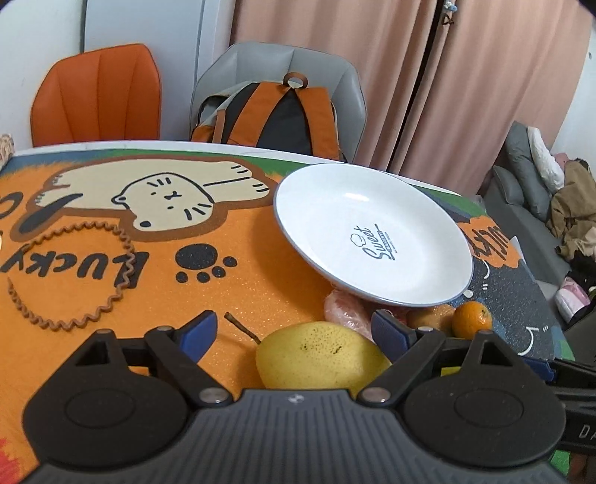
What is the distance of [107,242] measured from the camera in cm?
21.5

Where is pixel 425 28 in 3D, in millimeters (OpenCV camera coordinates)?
(656, -1102, 938)

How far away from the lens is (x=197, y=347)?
0.366 feet

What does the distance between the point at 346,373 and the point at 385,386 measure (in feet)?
0.182

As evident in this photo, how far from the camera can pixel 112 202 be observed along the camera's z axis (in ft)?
0.841

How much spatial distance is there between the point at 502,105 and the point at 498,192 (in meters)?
0.607

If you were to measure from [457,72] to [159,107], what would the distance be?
4.820 ft

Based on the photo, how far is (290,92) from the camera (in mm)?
614

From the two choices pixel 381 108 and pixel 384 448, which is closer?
pixel 384 448

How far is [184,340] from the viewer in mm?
101

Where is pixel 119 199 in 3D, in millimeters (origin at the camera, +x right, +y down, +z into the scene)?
(-195, -54, 262)

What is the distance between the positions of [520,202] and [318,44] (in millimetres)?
1624

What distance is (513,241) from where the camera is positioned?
50.66 inches

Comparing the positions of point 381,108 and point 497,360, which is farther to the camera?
point 381,108

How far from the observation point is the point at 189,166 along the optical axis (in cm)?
33.3

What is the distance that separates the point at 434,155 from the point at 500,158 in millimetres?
671

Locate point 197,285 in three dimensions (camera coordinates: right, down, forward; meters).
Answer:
(-0.075, 0.029, 0.206)

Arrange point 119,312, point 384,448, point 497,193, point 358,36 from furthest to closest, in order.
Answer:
1. point 497,193
2. point 358,36
3. point 119,312
4. point 384,448

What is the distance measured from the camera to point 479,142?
141.9 centimetres

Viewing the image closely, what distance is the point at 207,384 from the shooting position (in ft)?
0.208

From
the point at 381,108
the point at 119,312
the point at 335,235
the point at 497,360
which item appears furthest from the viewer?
the point at 381,108

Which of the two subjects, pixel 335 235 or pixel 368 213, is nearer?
pixel 335 235

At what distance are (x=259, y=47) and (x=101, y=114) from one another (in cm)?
56.0
